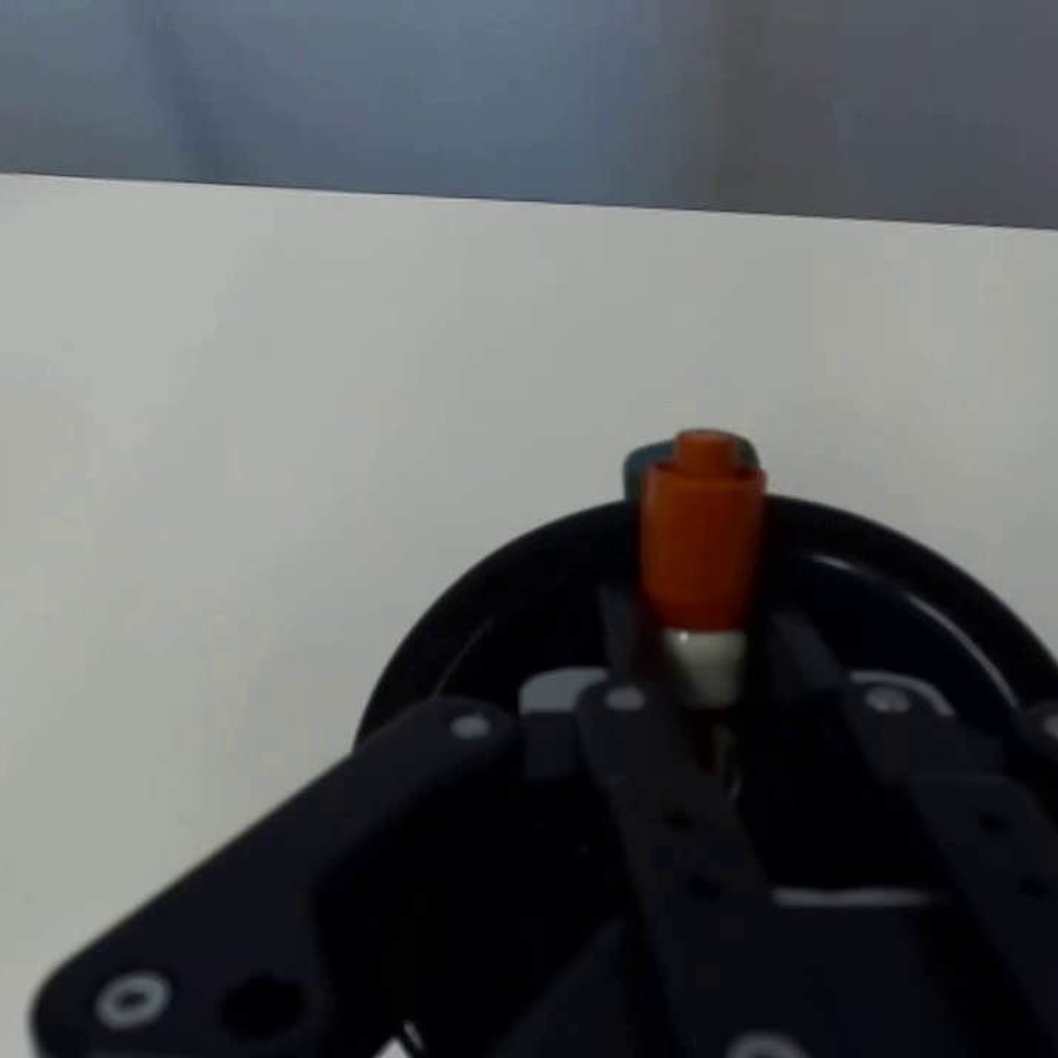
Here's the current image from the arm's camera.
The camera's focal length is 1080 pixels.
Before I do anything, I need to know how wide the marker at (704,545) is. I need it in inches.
0.7 in.
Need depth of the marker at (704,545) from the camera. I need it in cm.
15.5 cm.
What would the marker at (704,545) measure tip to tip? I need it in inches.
1.6 in.
